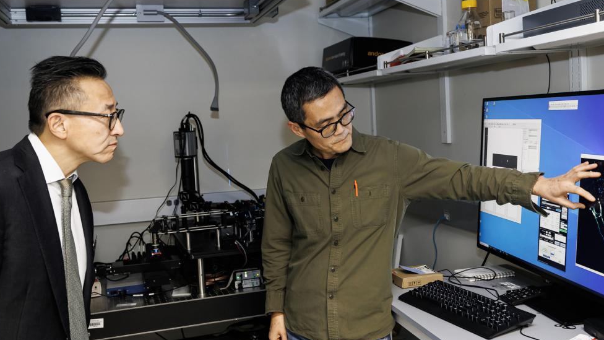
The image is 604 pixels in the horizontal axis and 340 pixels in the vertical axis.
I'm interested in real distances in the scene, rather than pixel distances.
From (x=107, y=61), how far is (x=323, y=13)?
117 cm

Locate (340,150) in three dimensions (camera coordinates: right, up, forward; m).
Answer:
(0.11, 0.06, 1.63)

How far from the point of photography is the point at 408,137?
2861 mm

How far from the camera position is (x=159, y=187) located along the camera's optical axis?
9.90 ft

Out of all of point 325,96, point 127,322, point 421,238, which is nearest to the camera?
point 325,96

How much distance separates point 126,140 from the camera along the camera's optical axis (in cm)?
296

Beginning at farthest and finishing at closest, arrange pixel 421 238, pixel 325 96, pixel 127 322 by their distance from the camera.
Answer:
pixel 421 238, pixel 127 322, pixel 325 96

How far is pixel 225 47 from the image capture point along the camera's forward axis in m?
3.07

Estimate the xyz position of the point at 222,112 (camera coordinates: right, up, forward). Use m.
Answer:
(-0.43, 0.31, 3.09)

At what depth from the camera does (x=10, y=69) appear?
2.79 meters

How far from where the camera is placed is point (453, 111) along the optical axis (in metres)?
2.44

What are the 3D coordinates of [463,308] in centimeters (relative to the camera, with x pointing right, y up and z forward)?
(46, -39, 159)

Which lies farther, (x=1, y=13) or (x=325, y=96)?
(x=1, y=13)

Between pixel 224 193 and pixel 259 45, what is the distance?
842 millimetres

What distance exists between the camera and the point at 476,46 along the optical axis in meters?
1.84

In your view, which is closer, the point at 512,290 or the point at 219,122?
the point at 512,290

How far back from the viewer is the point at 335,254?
64.8 inches

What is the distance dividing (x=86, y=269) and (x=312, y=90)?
0.82 metres

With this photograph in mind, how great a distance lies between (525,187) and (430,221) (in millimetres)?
1324

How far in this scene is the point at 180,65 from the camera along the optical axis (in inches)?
118

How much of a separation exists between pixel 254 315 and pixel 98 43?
1608mm

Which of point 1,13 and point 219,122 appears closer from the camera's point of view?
point 1,13

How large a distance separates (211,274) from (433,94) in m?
1.29
